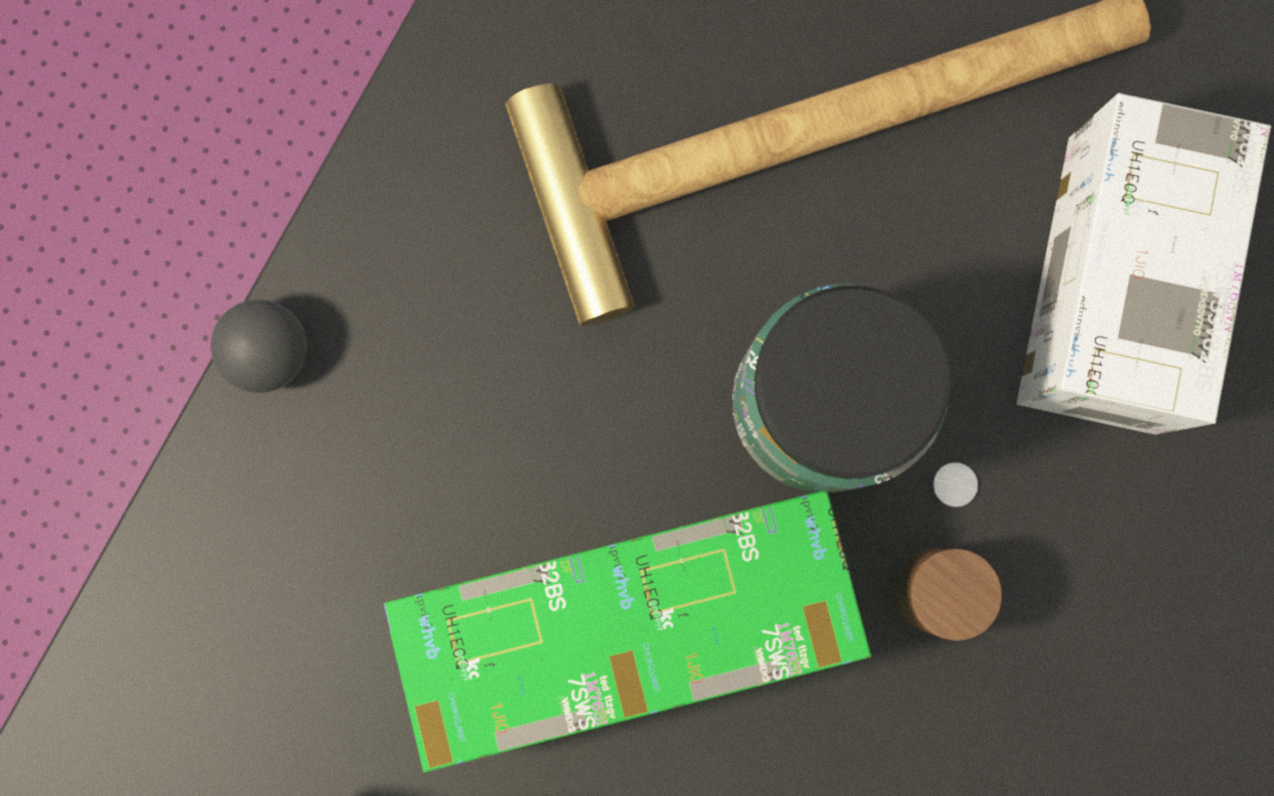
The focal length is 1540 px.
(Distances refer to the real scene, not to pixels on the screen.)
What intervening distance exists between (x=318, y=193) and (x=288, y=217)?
3.143ft

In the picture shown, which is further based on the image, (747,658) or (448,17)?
(448,17)

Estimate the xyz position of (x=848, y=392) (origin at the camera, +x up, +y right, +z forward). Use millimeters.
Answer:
(2, 85, 615)

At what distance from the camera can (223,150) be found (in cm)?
166.2

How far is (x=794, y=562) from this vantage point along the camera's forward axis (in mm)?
645

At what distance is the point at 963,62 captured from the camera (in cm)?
70.9

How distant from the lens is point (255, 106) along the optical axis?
1.67 metres

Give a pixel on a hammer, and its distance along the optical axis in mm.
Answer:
[774, 136], 706 mm

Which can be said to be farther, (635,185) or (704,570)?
(635,185)

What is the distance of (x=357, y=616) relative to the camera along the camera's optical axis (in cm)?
71.2

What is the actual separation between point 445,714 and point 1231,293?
0.38 metres

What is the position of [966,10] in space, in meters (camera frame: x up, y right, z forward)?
(0.186, 0.158, 0.738)

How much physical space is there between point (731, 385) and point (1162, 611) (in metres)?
0.23

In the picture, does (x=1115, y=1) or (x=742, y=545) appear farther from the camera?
(x=1115, y=1)

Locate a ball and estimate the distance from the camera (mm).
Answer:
(258,345), 681 mm

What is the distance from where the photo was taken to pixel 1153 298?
2.127 feet

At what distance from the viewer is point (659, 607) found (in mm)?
643

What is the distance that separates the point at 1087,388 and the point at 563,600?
23.7cm

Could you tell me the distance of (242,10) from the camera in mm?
1675
